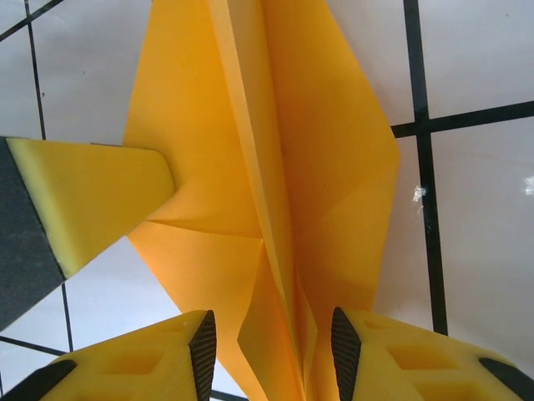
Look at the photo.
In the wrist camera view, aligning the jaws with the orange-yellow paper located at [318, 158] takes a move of 14mm right and 38mm up.
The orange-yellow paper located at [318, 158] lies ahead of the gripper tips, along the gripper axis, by 34mm.
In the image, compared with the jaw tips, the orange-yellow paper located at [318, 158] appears higher.
